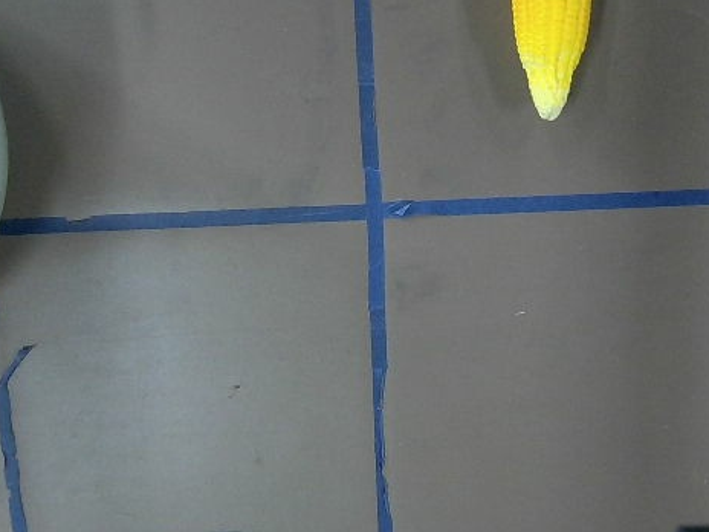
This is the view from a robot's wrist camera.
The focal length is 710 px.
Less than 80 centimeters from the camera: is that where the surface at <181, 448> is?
Yep.
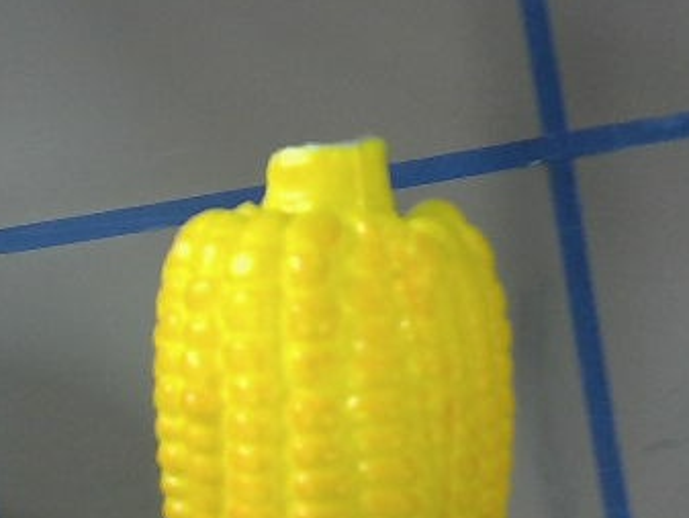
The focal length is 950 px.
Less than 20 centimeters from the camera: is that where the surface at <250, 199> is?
Nope.
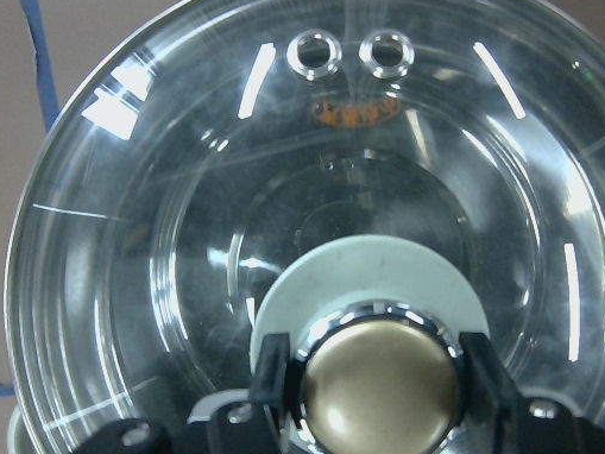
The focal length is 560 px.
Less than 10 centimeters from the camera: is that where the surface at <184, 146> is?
Nope.
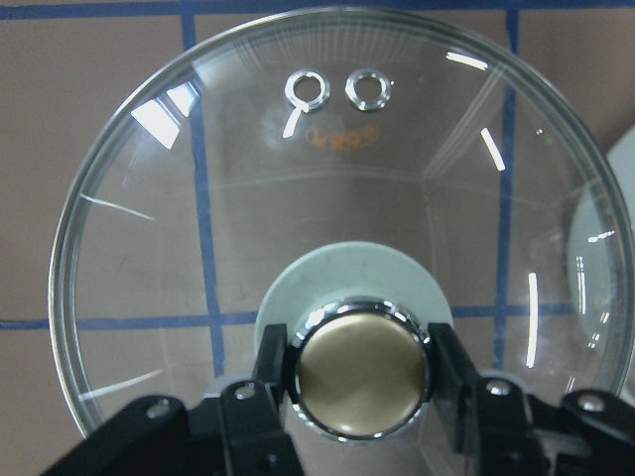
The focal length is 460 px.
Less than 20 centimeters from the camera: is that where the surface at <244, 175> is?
Nope.
